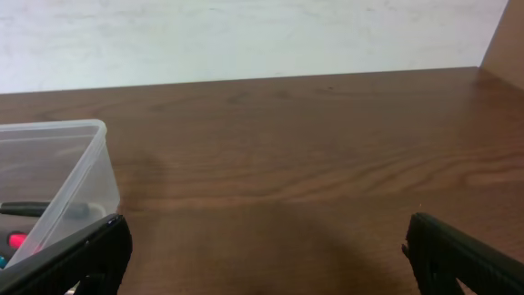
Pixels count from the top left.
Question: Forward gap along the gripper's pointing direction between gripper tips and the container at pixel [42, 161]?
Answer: about 0.205 metres

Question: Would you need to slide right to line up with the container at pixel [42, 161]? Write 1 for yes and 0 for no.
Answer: 0

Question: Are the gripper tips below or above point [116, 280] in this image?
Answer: above

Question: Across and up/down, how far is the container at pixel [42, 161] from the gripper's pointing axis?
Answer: 0.244 metres left, then 0.094 metres down

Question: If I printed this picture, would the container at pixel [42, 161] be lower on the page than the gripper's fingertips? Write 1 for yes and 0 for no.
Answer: 0

